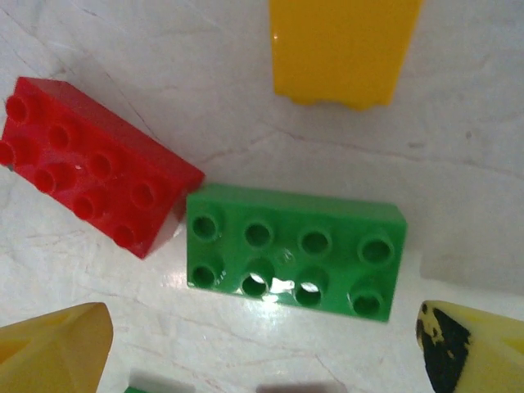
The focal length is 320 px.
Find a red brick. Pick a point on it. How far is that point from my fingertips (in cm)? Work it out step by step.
Where the fingertips would meet: pixel (263, 318), depth ≈ 9.3 cm
Red brick: pixel (91, 184), depth ≈ 10.5 cm
Forward = object depth - fingertip depth = 10.5 - 9.3 = 1.2 cm
Right of the fingertips ≈ -5.6 cm
Down from the fingertips ≈ -3.9 cm
Straight-line distance = √(forward² + right² + down²) = √(1.2² + (-5.6)² + (-3.9)²) = 6.9 cm
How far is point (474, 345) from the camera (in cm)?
6.9
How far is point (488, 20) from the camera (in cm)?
8.5
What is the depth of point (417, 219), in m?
0.102
